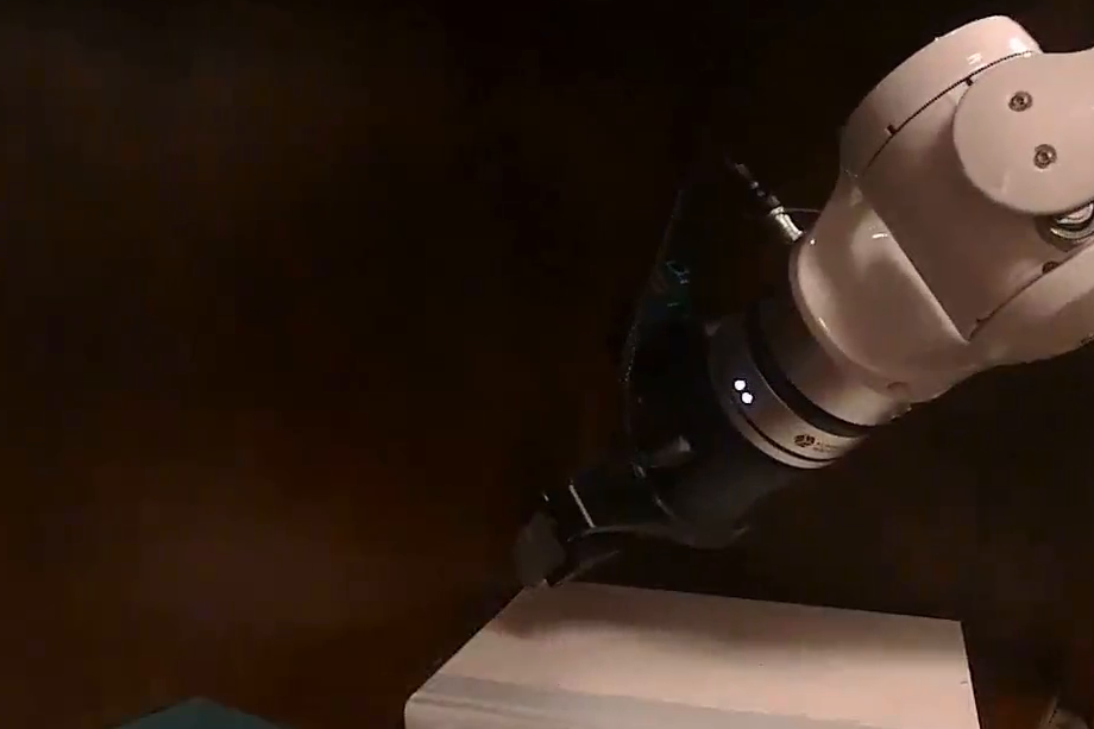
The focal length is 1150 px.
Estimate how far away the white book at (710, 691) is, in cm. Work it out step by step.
Actual size ≈ 23.7 cm
Edges: (446, 662), (980, 722)
Apparent size = √((980 − 446)² + (722 − 662)²) = 537 px
Depth = focal length × actual size ÷ apparent size = 1150 × 23.7 ÷ 537 = 50.8 cm
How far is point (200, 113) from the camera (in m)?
0.43
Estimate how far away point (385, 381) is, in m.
0.55
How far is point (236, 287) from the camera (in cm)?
46.0
